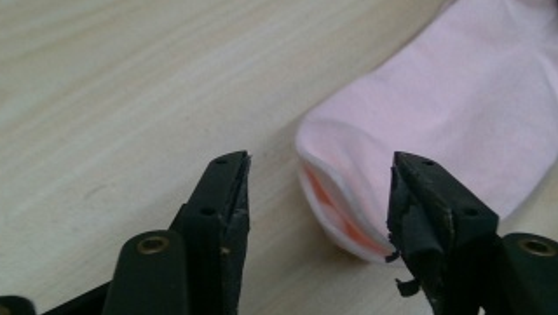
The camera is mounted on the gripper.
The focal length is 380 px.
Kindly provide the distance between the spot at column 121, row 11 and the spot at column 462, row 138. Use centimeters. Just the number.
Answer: 17
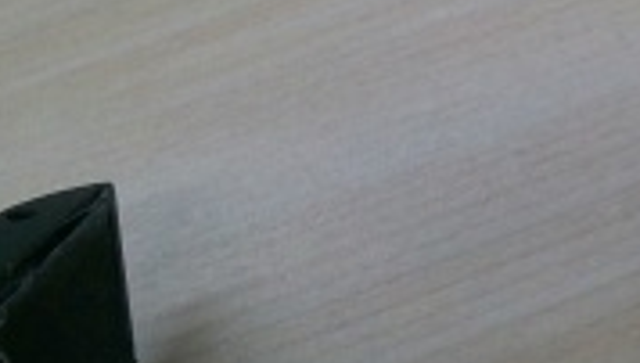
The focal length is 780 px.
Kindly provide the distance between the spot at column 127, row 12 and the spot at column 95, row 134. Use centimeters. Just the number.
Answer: 2
